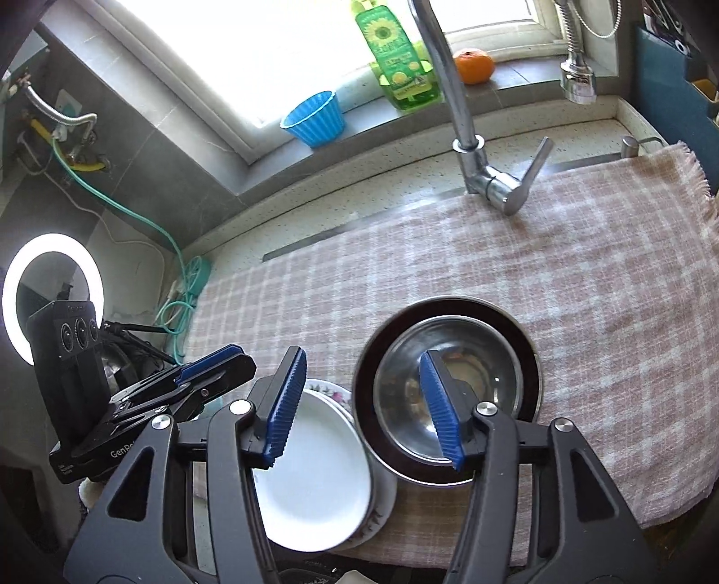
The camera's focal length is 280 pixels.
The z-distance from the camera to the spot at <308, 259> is 0.408 m.
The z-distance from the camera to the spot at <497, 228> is 0.283 m.
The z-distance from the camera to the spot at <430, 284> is 0.297 m.
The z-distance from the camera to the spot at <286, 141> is 0.530 m.
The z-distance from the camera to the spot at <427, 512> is 0.192 m.
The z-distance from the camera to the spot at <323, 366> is 0.313 m.
